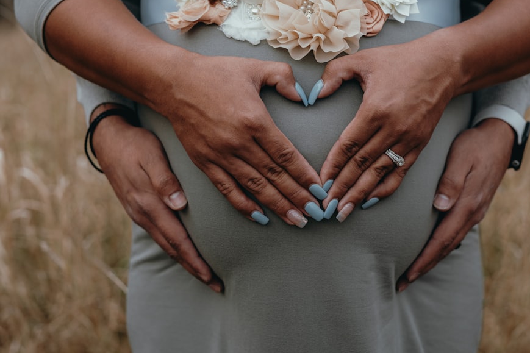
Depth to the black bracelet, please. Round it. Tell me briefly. The camera is 36in from the black bracelet.
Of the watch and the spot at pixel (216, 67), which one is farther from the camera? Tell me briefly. It would be the watch.
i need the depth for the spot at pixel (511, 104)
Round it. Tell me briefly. Looks like 38in.
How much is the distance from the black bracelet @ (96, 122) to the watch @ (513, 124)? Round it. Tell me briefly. The distance is about 18in.
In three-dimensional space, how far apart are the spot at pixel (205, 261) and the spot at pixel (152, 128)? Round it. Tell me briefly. Roughly 6in.
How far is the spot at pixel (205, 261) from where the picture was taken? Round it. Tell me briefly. I'd say 33in.
